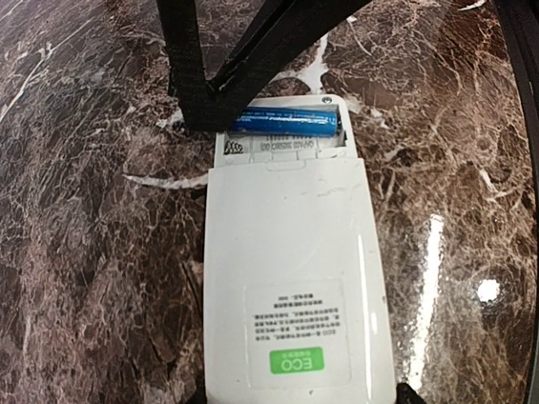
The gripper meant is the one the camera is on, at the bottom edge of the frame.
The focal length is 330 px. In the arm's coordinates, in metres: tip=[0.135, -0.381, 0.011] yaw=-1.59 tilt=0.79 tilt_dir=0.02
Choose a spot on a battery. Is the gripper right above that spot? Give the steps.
Battery: at (258, 119)
Spot straight below the gripper: (305, 403)
Error right in the picture ≈ -0.016 m
Error up in the picture ≈ 0.099 m
Picture right, in the arm's axes = (cos(yaw), sin(yaw)) = (cos(-1.59), sin(-1.59)) = (-0.019, -1.000)
Picture up, in the arm's axes = (-sin(yaw), cos(yaw)) = (1.000, -0.019)
Move = error right · picture right + error up · picture up = -0.016 · (-0.019, -1.000) + 0.099 · (1.000, -0.019) = (0.099, 0.014) m
Target = tip + move = (0.135, -0.381) + (0.099, 0.014) = (0.234, -0.367) m
Distance to move = √(0.099² + 0.014²) = 0.100 m
Lined up (within 0.02 m)? 0.100 ≥ 0.02, so no
